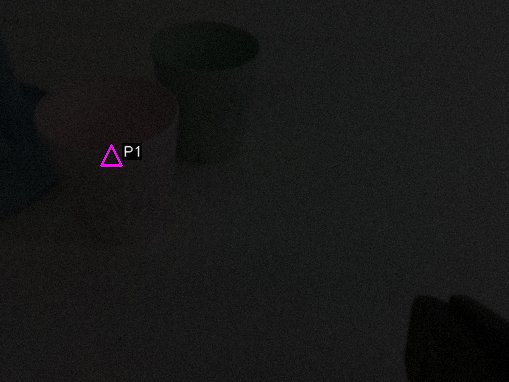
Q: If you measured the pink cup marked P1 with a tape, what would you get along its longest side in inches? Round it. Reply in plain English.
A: In the real world, the longest dimension of the pink cup marked P1 is about 4 inches.
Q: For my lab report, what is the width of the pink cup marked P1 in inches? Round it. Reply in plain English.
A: The pink cup marked P1 measures 3 inches across.
